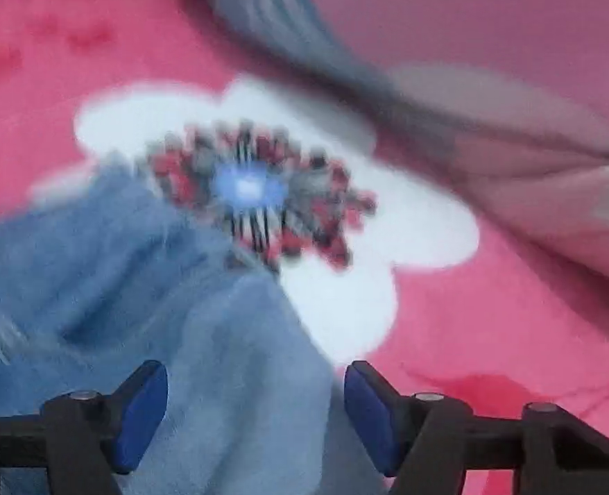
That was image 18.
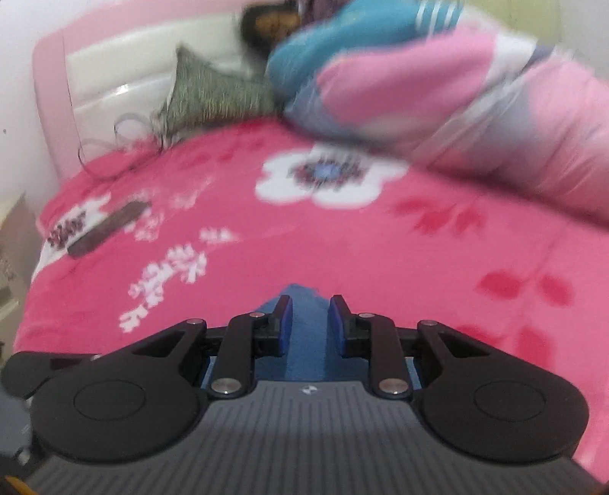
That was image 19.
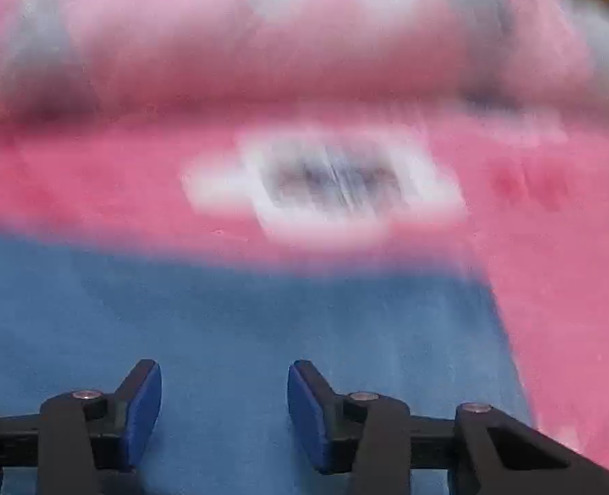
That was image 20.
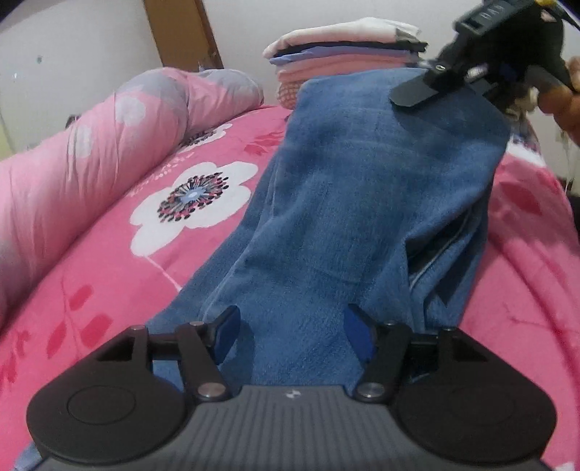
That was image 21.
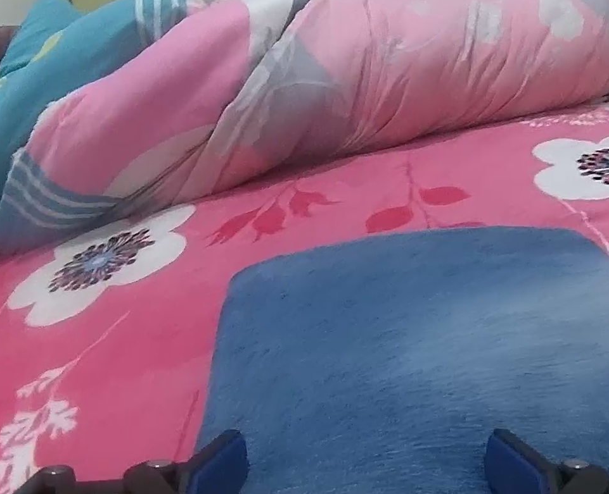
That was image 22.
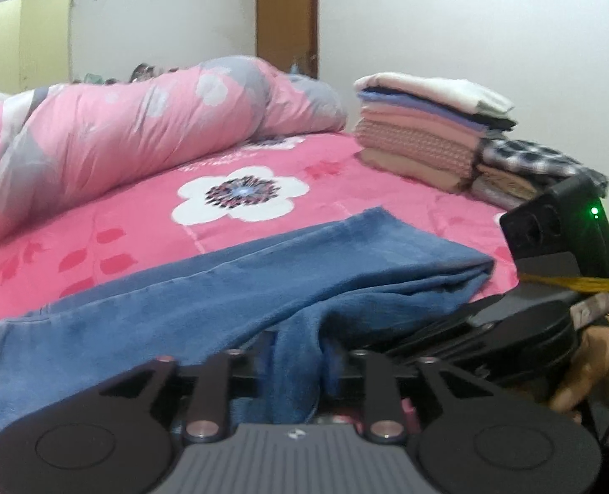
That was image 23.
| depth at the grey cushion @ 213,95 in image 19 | 67.0 cm |
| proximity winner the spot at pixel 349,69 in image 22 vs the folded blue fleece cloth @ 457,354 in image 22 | the folded blue fleece cloth @ 457,354 in image 22 |
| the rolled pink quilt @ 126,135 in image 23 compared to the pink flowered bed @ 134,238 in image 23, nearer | the pink flowered bed |
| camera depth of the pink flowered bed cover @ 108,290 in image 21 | 27.1 cm |
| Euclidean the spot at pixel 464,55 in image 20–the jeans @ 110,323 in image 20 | 66.8 cm |
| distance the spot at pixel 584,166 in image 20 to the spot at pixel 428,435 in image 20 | 59.2 cm |
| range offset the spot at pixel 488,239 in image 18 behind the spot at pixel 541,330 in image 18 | 4.8 cm |
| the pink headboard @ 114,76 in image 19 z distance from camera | 64.1 cm |
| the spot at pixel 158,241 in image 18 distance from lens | 22.7 cm |
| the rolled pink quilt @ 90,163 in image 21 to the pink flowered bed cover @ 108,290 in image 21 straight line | 31.6 cm |
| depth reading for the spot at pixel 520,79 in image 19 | 27.6 cm |
